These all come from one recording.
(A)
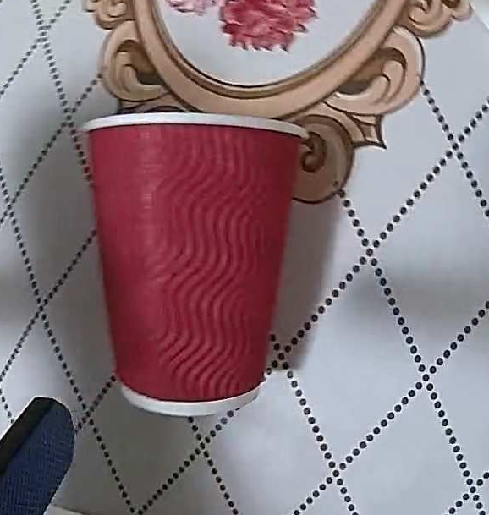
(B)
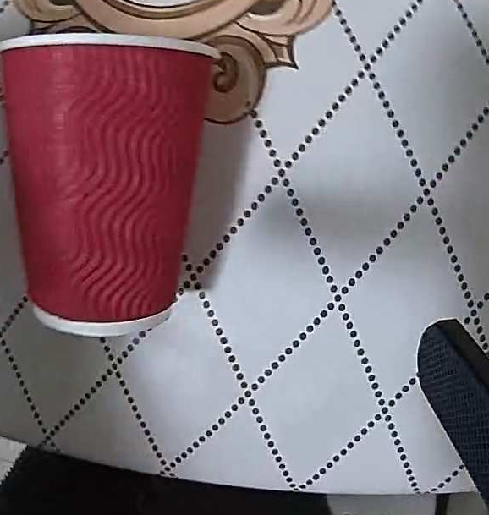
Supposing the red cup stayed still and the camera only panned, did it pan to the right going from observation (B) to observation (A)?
No.

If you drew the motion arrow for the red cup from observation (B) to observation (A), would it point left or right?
Right.

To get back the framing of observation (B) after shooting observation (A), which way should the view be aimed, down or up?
Down.

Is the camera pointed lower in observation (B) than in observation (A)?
Yes.

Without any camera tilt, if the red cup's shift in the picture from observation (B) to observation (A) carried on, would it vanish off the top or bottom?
Bottom.

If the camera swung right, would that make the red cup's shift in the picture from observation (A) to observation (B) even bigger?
Yes.

